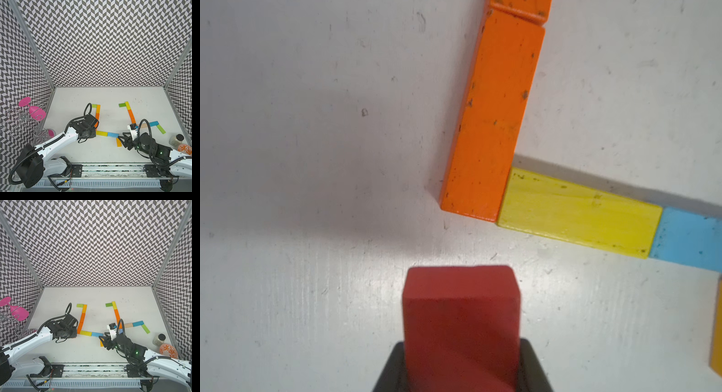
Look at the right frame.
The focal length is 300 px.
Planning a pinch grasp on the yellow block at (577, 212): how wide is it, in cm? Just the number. 2.7
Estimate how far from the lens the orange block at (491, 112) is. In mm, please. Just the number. 143
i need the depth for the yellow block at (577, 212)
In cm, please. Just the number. 15.6
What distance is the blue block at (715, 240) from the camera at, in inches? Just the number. 6.7
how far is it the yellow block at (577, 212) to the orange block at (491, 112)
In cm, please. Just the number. 6.6
